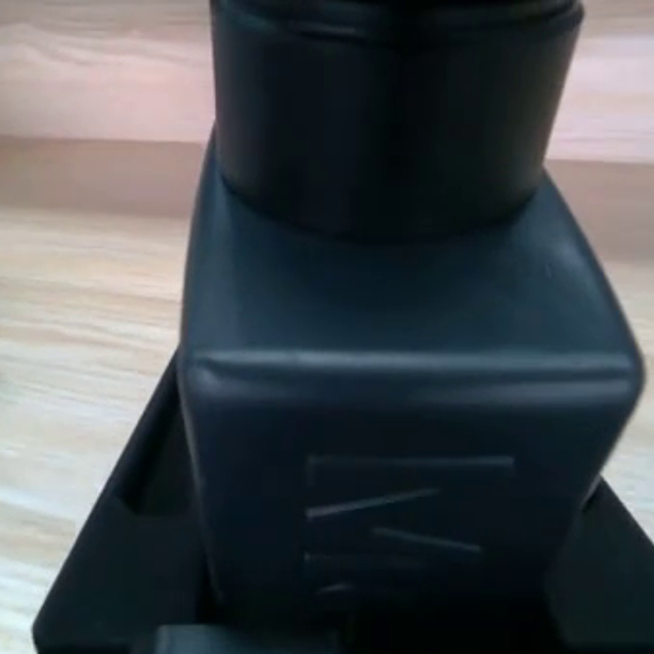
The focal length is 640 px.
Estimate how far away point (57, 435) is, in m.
0.306
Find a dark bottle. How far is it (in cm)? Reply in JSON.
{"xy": [412, 359], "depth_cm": 5.1}
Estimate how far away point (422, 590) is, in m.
0.069
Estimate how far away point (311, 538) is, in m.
0.063
